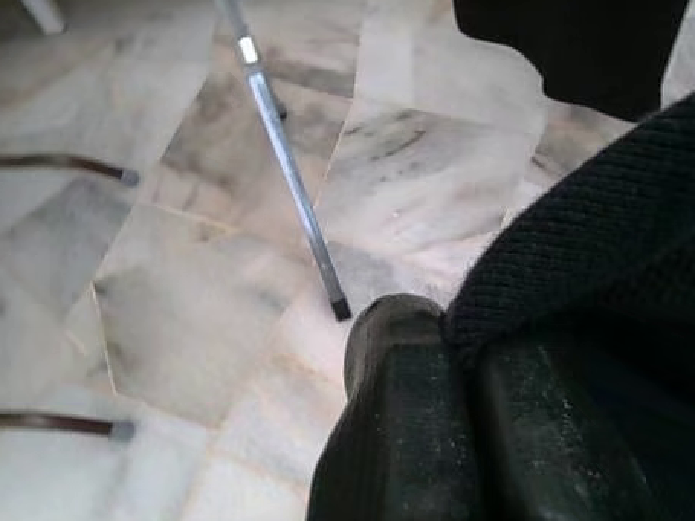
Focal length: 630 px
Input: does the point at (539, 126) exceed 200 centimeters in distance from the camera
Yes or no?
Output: No.
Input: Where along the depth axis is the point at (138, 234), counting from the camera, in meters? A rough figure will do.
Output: 1.00 meters.
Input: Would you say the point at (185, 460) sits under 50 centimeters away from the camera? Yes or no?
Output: No.
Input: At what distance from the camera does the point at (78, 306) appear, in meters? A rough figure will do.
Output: 0.94 meters.
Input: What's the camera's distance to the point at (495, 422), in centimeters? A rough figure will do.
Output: 6 centimeters.
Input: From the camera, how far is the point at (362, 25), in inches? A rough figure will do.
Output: 47 inches.
